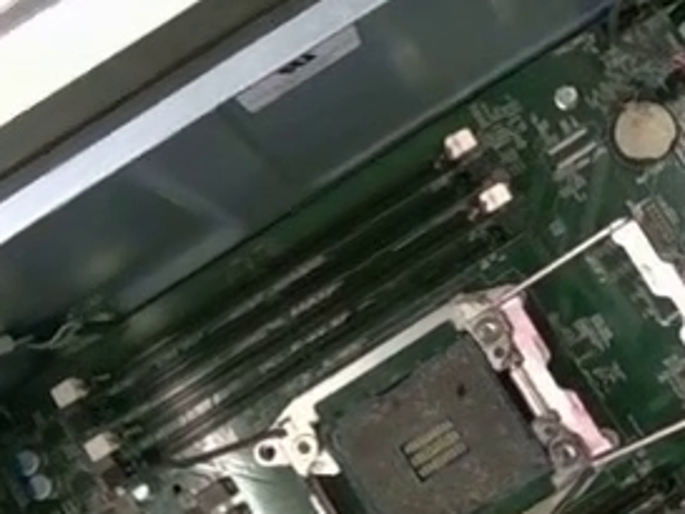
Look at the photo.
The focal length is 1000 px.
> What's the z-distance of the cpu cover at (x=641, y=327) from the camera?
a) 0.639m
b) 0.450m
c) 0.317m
c
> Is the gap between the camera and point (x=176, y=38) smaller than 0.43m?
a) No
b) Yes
b
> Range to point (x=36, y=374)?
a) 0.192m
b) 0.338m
b
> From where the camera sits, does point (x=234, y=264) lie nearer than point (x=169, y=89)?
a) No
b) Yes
a
